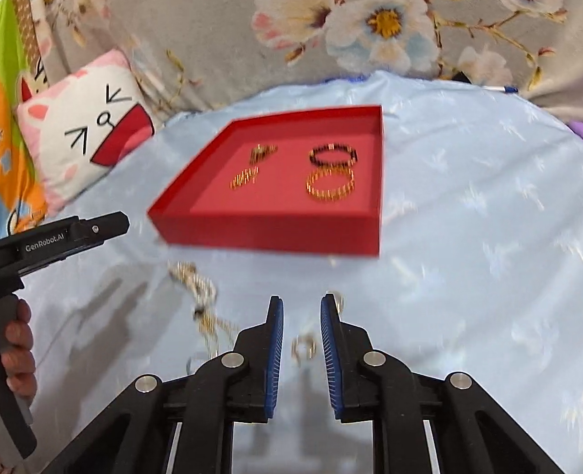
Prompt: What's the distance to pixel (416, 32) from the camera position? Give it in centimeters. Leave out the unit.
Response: 39.7

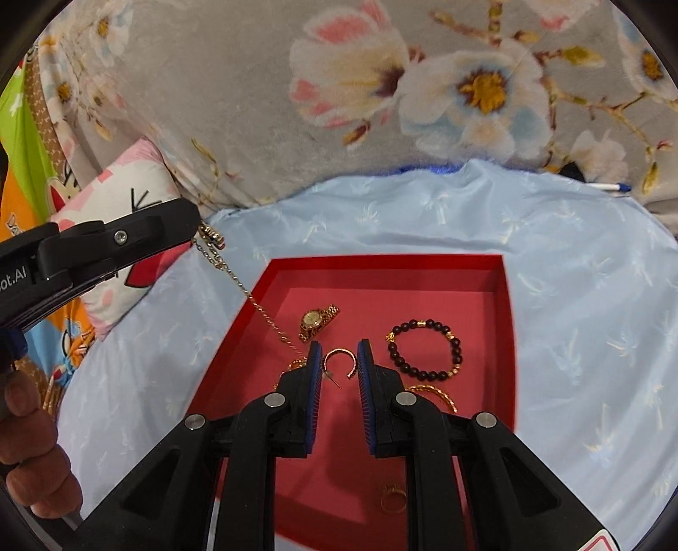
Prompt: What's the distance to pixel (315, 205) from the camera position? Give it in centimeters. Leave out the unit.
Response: 39.8

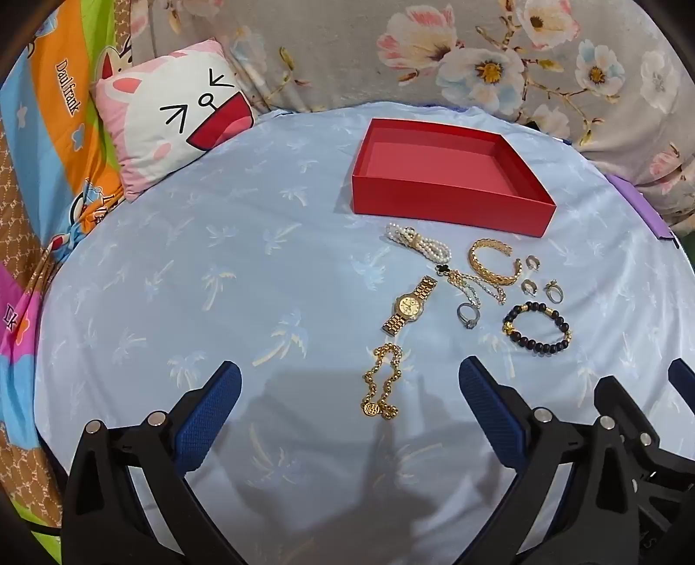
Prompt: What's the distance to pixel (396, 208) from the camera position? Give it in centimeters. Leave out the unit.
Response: 28.4

